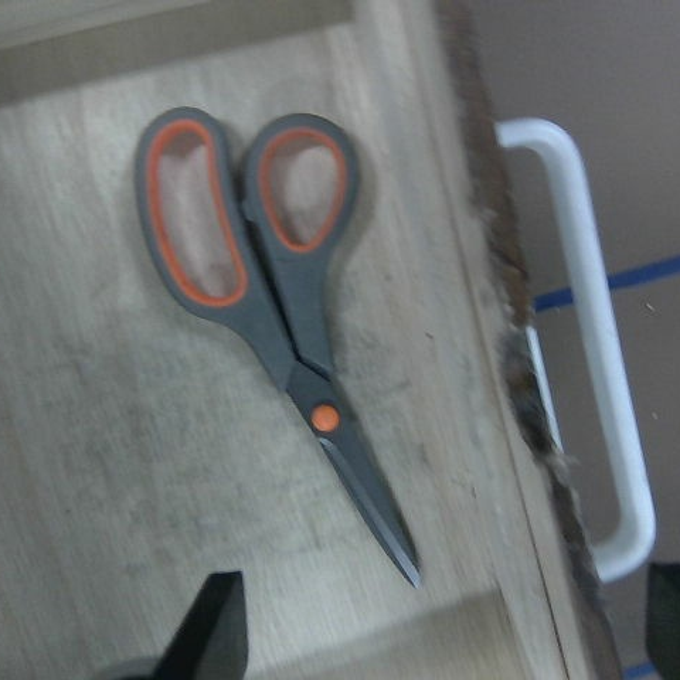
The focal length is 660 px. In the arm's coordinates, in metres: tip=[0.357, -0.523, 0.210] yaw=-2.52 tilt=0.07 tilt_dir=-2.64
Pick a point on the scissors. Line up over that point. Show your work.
Scissors: at (268, 301)
Going straight down, the gripper lands at: (408, 461)
Offset right in the picture ≈ -0.049 m
Offset up in the picture ≈ 0.065 m
Picture right, in the arm's axes = (cos(yaw), sin(yaw)) = (cos(-2.52), sin(-2.52)) = (-0.813, -0.582)
Picture up, in the arm's axes = (-sin(yaw), cos(yaw)) = (0.582, -0.813)
Move = offset right * picture right + offset up * picture up = -0.049 * (-0.813, -0.582) + 0.065 * (0.582, -0.813) = (0.078, -0.024) m
Goal = tip + move = (0.357, -0.523) + (0.078, -0.024) = (0.435, -0.547) m
Distance to move = sqrt(0.078^2 + (-0.024)^2) = 0.082 m
Lined up already (within 0.02 m)? 0.082 >= 0.02, so no
